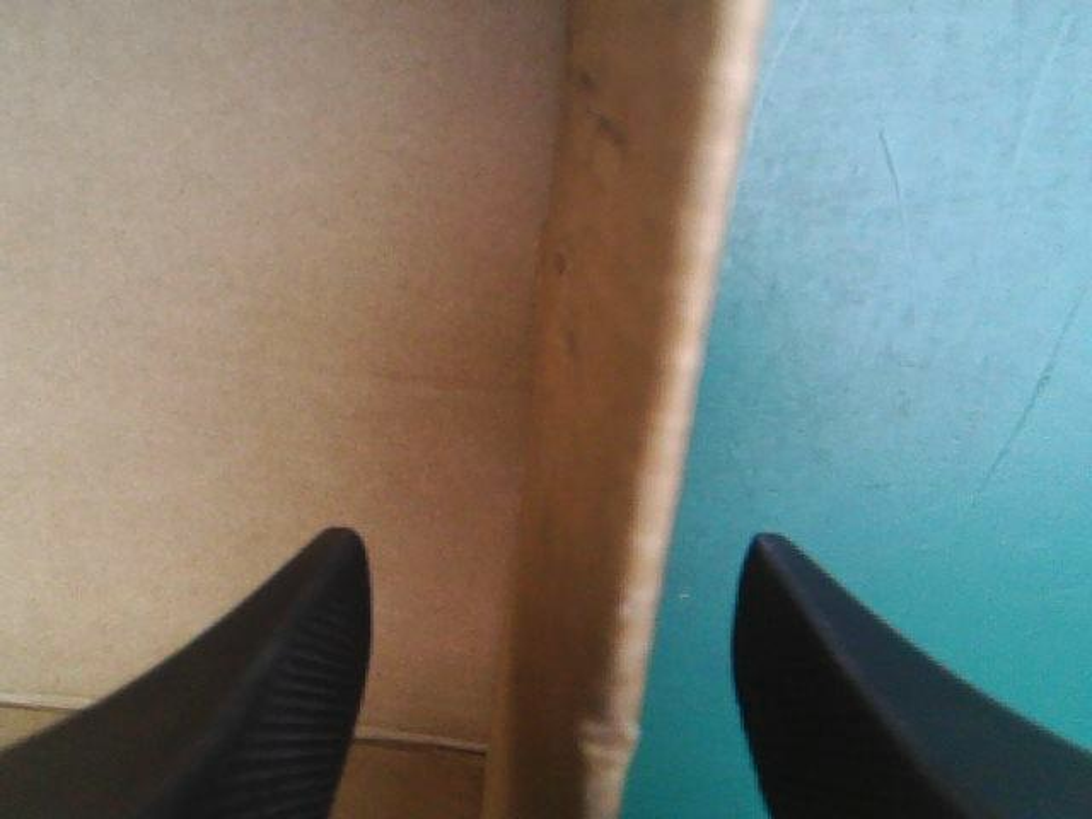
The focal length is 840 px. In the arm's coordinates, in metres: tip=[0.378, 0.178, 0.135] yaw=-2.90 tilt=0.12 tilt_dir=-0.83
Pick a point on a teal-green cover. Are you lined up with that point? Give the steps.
Teal-green cover: at (905, 256)
Where the gripper would land: (561, 496)
Gap right in the picture ≈ 0.062 m
Gap up in the picture ≈ 0.044 m
Picture right, in the arm's axes = (cos(yaw), sin(yaw)) = (cos(-2.90), sin(-2.90)) = (-0.971, -0.239)
Picture up, in the arm's axes = (-sin(yaw), cos(yaw)) = (0.239, -0.971)
Move = gap right × picture right + gap up × picture up = 0.062 × (-0.971, -0.239) + 0.044 × (0.239, -0.971) = (-0.050, -0.058) m
Target = tip + move = (0.378, 0.178) + (-0.050, -0.058) = (0.328, 0.120) m
Distance to move = √((-0.050)² + (-0.058)²) = 0.077 m
Lined up (within 0.02 m)? 0.077 ≥ 0.02, so no
